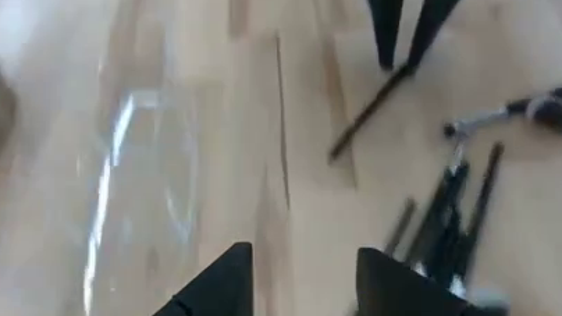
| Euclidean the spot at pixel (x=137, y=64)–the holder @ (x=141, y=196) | 13 cm |
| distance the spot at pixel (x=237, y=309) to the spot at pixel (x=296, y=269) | 18 cm |
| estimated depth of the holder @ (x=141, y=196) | 29 cm |
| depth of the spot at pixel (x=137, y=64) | 36 cm |
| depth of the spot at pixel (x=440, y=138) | 30 cm |
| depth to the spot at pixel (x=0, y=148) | 32 cm |
